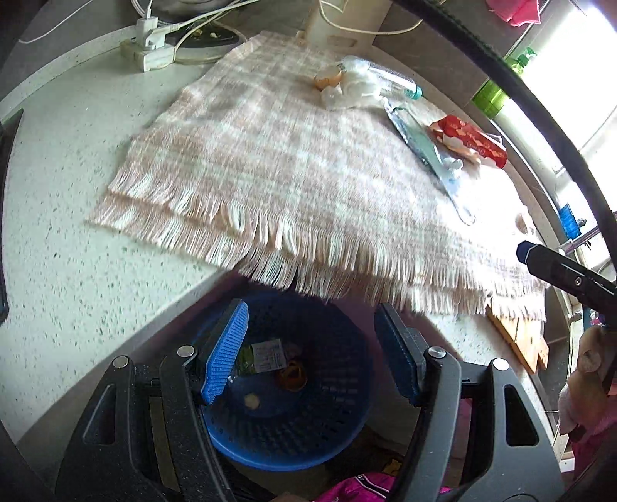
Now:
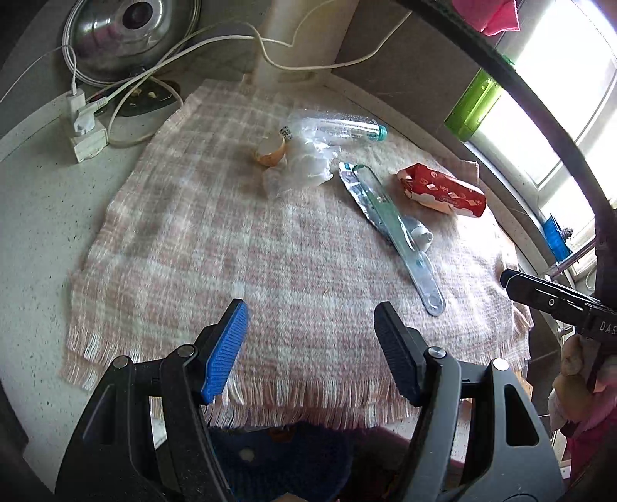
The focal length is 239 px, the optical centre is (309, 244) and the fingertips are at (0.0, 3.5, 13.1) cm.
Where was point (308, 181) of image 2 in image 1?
[361, 99]
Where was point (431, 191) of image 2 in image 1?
[460, 136]
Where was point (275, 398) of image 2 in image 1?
[328, 255]
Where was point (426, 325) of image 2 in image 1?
[459, 229]
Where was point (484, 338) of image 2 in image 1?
[509, 266]
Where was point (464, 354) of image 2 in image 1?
[493, 270]
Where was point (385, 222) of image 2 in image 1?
[422, 148]
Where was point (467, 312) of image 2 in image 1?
[493, 235]
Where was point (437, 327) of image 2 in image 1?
[469, 235]
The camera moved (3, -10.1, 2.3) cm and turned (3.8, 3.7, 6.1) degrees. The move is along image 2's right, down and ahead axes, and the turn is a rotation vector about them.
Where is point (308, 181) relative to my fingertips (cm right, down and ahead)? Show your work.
Match in image 1: (361, 99)
Lens distortion: too large to triangulate
Depth ≈ 23.1 cm
Right of the camera = (x − centre x) × depth / focal length = (308 − 309) × 23.1 / 239 = -0.1 cm
Down from the camera = (y − centre y) × depth / focal length = (181 − 244) × 23.1 / 239 = -6.1 cm
Offset = (right, down, depth) − fingertips = (-0.1, -6.1, 23.1) − (0.0, 3.5, 13.1) = (-0.1, -9.6, 10.0) cm
Between the fingers? no
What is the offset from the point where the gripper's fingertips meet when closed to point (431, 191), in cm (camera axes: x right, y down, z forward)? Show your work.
Match in image 1: (460, 136)
Lens distortion: too large to triangulate
Depth ≈ 30.0 cm
Right of the camera ≈ 17.3 cm
Down from the camera ≈ -7.5 cm
Offset = (right, down, depth) − fingertips = (17.3, -7.5, 30.0) − (0.0, 3.5, 13.1) = (17.3, -11.0, 16.9) cm
Between the fingers? no
